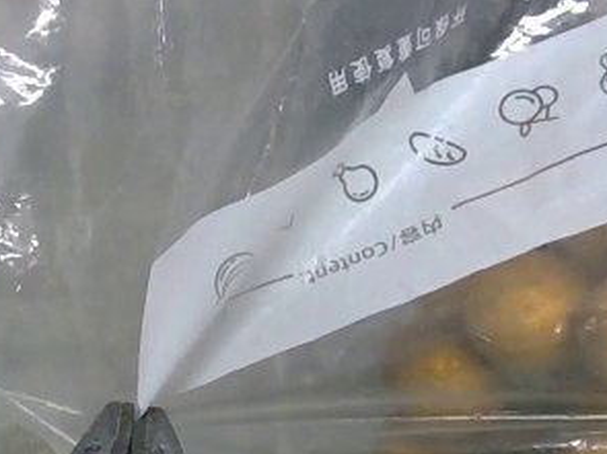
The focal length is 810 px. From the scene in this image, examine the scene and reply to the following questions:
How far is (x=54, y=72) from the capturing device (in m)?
0.202

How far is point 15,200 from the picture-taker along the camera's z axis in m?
0.192

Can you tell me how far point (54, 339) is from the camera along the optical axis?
0.185 meters

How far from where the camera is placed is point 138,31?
0.209 m

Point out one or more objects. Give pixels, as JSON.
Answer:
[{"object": "tan grapes", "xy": [583, 448]}, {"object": "white label", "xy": [480, 161]}]

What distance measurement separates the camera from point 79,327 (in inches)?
7.33

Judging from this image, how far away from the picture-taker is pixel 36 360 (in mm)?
185
